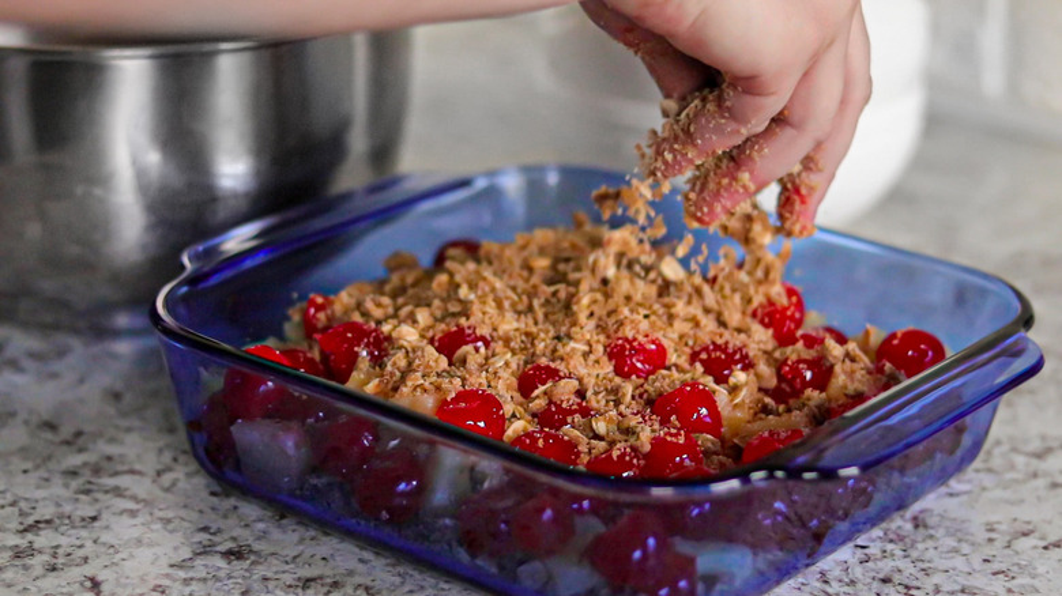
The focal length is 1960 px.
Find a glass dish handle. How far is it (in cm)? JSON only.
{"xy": [320, 217], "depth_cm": 70.1}
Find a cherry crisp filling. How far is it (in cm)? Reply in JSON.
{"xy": [597, 350], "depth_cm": 61.6}
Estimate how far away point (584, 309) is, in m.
0.64
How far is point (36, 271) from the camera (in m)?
0.68
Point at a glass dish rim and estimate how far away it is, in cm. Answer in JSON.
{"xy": [504, 449], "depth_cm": 51.8}
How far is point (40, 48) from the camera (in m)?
0.64
